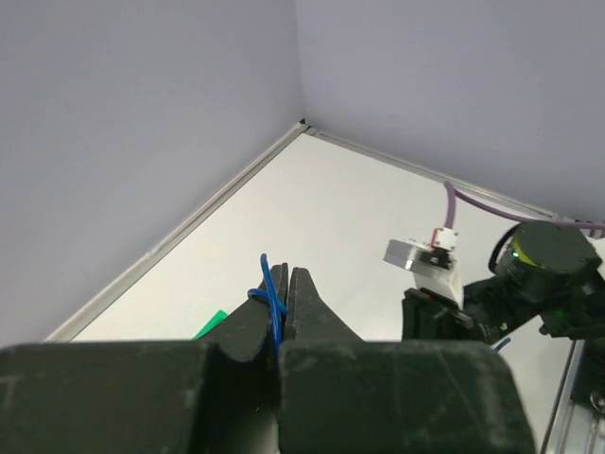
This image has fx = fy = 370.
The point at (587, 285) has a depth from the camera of 337 millimeters.
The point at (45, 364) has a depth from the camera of 32 millimeters.
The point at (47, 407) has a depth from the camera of 30 millimeters.
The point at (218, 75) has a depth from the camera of 722 millimeters.
